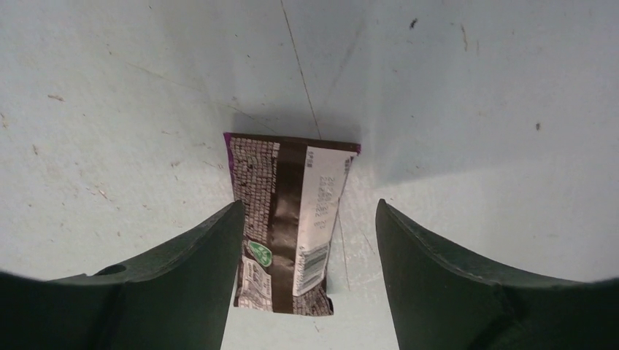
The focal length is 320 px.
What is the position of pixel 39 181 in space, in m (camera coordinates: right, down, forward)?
(-0.155, 0.003, 0.177)

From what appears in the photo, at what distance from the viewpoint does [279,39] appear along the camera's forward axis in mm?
131

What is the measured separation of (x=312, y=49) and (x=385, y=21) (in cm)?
3.1

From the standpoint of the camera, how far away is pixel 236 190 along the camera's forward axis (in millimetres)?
159

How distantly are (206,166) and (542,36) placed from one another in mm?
160

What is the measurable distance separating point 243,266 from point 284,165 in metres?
0.07

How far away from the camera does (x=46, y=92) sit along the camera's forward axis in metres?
0.15

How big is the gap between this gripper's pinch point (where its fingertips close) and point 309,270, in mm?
38

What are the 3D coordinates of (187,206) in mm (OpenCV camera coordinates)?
(-71, 18, 177)

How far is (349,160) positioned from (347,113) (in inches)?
0.88

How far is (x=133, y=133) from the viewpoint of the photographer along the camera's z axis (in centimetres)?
15.7

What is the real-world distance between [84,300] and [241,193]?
113 mm

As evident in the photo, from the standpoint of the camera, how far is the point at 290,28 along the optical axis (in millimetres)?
129

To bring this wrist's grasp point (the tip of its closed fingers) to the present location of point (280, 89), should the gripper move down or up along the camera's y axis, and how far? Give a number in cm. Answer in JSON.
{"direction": "up", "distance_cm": 5.5}

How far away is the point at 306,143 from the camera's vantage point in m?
0.15

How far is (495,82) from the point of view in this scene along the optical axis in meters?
0.13

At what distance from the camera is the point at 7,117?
15.8 centimetres

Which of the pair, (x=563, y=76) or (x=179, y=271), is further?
(x=563, y=76)

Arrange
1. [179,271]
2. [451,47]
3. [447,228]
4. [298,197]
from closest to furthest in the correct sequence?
[179,271], [451,47], [298,197], [447,228]

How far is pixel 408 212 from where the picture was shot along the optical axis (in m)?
0.17

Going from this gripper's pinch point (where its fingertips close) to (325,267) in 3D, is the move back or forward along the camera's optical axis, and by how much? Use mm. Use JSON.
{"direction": "forward", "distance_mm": 35}

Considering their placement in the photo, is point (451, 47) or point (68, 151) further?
point (68, 151)

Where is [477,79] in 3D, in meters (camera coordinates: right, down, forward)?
(0.070, -0.041, 0.133)

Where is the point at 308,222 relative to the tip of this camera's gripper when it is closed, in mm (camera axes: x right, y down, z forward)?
(0, 6, 4)

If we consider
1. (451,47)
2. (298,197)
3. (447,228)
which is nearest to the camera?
(451,47)

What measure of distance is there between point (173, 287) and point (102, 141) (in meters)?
0.12

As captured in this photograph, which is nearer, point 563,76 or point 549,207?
point 563,76
